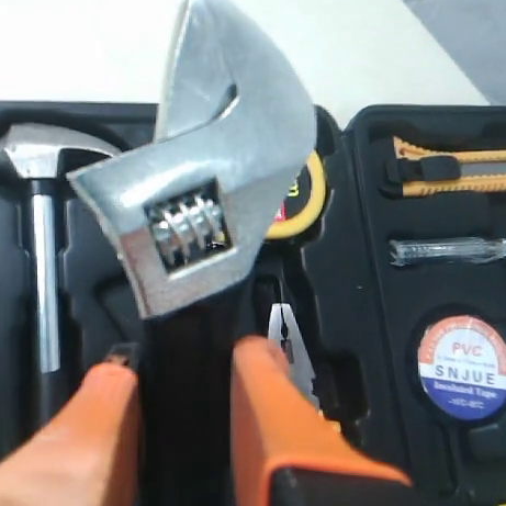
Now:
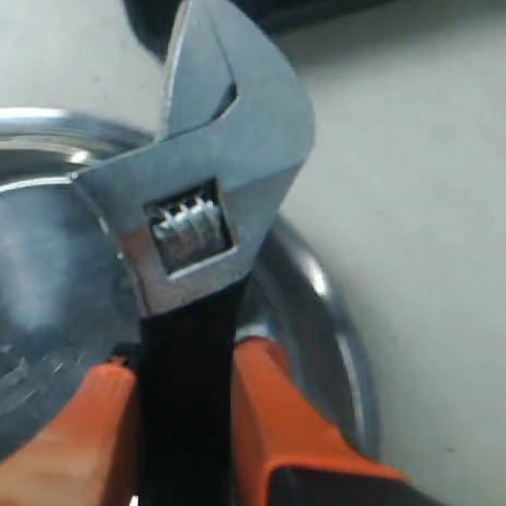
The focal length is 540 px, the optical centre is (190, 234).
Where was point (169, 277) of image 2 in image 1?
moved
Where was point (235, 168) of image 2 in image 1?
moved
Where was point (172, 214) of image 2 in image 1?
moved
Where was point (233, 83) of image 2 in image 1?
moved
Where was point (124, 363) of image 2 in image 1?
on the gripper
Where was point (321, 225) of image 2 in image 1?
out of view
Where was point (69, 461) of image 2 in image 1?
on the gripper
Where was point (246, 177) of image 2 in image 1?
moved
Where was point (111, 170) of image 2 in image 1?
moved
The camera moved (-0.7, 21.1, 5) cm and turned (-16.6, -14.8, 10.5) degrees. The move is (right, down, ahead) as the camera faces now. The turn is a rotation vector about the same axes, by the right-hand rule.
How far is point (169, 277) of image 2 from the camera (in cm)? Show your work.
Same point in image 1: it moved, so can't triangulate
Depth by eye ≈ 10.3 cm
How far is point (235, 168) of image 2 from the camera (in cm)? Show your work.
Same point in image 1: it moved, so can't triangulate
Depth by eye ≈ 10.2 cm
